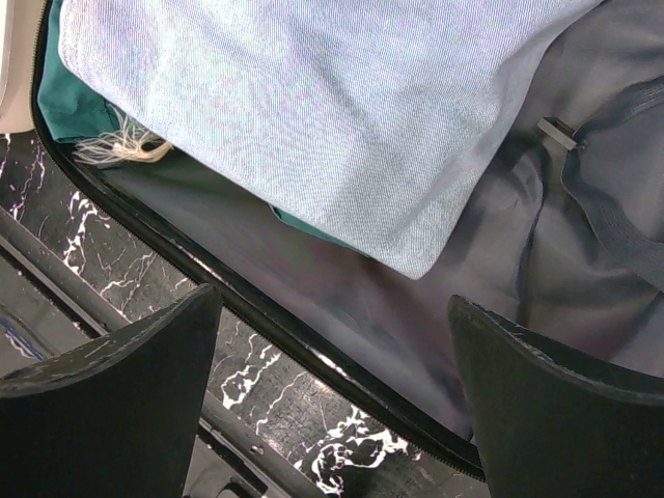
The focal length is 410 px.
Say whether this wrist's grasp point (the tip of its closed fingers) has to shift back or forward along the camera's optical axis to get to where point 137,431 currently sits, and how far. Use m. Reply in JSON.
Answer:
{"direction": "back", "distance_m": 0.060}

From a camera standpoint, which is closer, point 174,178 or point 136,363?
point 136,363

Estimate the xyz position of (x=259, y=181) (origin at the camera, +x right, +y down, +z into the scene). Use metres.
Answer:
(-0.045, -0.043, 0.241)

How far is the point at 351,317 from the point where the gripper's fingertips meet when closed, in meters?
0.099

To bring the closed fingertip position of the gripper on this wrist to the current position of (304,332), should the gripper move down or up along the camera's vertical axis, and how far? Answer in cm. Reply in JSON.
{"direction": "down", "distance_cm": 2.6}

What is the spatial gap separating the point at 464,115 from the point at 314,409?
0.867ft

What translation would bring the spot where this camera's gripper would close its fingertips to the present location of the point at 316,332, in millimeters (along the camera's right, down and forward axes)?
(-9, 27, 87)

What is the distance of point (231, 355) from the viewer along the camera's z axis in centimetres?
36.9

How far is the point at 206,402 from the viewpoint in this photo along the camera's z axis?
384mm

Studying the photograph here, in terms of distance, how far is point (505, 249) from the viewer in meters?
0.270

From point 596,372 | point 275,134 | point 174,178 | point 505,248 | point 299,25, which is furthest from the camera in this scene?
point 174,178

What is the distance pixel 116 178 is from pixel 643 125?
0.333m

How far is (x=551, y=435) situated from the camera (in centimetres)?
7.8

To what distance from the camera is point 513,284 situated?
271mm

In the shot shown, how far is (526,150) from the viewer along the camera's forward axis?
0.274 meters

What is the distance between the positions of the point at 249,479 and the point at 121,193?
0.284 metres

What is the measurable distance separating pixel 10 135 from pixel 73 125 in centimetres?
22.8

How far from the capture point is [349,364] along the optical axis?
227mm

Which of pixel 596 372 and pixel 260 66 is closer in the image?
pixel 596 372

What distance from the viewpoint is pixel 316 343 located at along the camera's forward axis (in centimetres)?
22.9

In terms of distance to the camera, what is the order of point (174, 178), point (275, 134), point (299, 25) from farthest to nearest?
point (174, 178) → point (275, 134) → point (299, 25)

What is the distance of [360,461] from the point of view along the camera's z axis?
0.346 meters

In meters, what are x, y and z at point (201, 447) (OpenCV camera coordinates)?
(-0.129, 0.186, 0.386)

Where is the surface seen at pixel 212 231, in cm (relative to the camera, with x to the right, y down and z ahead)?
(-8.0, -1.4, 26.1)

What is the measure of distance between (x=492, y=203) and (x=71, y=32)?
26.7cm

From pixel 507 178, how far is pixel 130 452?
260mm

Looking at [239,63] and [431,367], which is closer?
[239,63]
